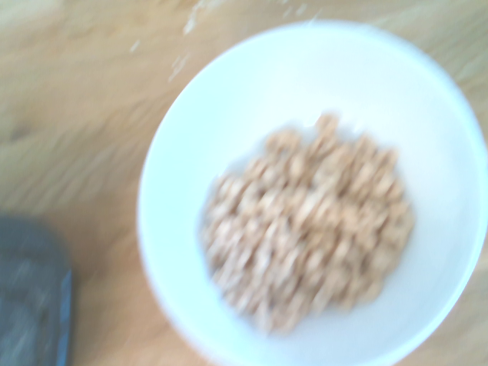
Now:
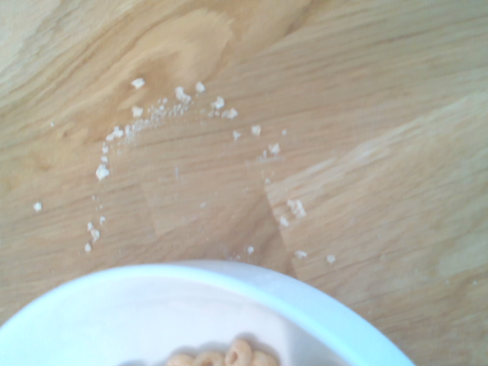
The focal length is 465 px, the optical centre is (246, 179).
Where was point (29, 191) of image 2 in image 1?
[116, 45]
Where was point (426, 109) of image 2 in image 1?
[388, 17]
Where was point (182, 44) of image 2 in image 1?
out of view
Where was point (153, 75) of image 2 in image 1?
out of view
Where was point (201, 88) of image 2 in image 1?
out of view
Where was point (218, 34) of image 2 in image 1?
out of view
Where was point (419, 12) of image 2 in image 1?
out of view
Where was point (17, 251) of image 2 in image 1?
[103, 84]
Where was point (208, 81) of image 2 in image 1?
out of view
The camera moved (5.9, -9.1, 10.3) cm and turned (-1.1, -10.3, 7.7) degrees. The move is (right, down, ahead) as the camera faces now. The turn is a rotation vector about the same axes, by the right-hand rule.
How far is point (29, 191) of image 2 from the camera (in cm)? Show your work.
In image 1: (116, 45)
Lens distortion: small
Corrected for the turn = (116, 45) rotated by (1.1, 10.3, -7.7) degrees = (185, 53)
Parallax in x = 185 - 29 = 156 px
Pixels from centre = 185 - 246 = -61 px
Depth = (focal length * move right - pixels from centre * move ahead) / parallax = (465 * 5.9 - (-61) * 10.3) / 156 = (2743.5 - (-628.3)) / 156 = 3371.8 / 156 = 21.6 cm
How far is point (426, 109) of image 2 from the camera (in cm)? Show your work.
In image 1: (388, 17)
Lens distortion: small
Corrected for the turn = (388, 17) rotated by (1.1, 10.3, -7.7) degrees = (461, -30)
Parallax in y = -30 - 109 = -139 px
Pixels from centre = -30 - 179 = -209 px
Depth = (focal length * move down - pixels from centre * move ahead) / parallax = (465 * (-9.1) - (-209) * 10.3) / (-139) = (-4231.5 - (-2152.7)) / (-139) = -2078.8 / (-139) = 15.0 cm
